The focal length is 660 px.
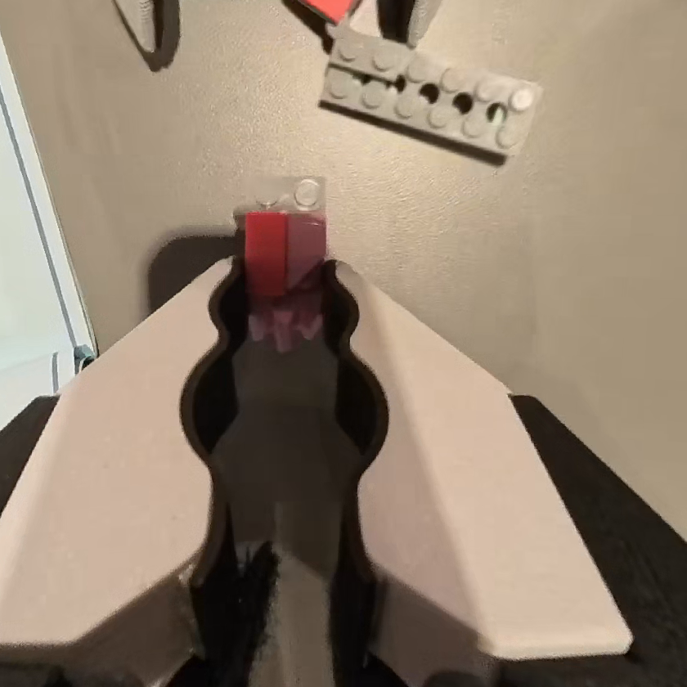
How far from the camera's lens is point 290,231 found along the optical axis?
5.16 inches

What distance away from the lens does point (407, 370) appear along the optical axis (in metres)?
0.102

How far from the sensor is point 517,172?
0.168 meters

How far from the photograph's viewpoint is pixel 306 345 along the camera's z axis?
17.4 cm

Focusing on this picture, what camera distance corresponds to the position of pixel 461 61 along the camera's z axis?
0.161 m

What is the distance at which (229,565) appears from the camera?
18.5 centimetres

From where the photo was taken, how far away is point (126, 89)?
0.517 feet

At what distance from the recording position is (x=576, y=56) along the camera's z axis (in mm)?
163
